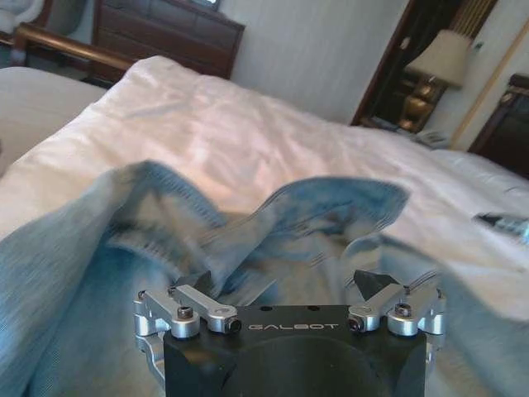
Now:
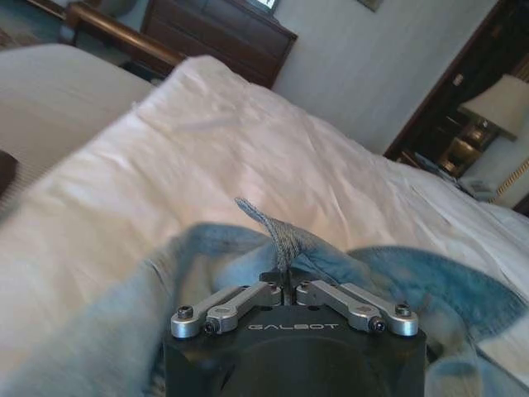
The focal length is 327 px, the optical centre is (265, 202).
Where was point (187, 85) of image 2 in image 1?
[137, 81]
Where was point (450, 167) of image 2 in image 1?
[409, 124]
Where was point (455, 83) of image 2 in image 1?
[403, 47]
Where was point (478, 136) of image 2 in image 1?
[427, 91]
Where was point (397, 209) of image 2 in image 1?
[344, 160]
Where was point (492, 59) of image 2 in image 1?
[432, 19]
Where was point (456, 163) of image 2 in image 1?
[414, 120]
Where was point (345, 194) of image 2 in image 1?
[292, 152]
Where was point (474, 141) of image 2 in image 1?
[424, 97]
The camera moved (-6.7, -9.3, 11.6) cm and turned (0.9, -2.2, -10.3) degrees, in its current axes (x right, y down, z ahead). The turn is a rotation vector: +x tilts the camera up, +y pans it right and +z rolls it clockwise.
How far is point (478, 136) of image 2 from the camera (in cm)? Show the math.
Match in image 1: (427, 91)
Lens distortion: small
Without the rotation = (427, 91) rotated by (-0.9, 2.2, 10.3) degrees = (459, 127)
Disparity in x = 459 − 478 = -19 px
Pixels from centre = 459 − 265 = 194 px
Depth = (focal length × move right − pixels from centre × move ahead) ÷ disparity = (327 × (-6.7) − 194 × 11.6) ÷ (-19) = (-2190.9 − 2250.4) ÷ (-19) = -4441.3 ÷ (-19) = 233.8 cm
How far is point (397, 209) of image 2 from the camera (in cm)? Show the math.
Match in image 1: (344, 160)
Lens distortion: small
Without the rotation = (344, 160) rotated by (-0.9, 2.2, 10.3) degrees = (363, 181)
Disparity in x = 363 − 397 = -34 px
Pixels from centre = 363 − 265 = 98 px
Depth = (focal length × move right − pixels from centre × move ahead) ÷ disparity = (327 × (-6.7) − 98 × 11.6) ÷ (-34) = (-2190.9 − 1136.8) ÷ (-34) = -3327.7 ÷ (-34) = 97.9 cm
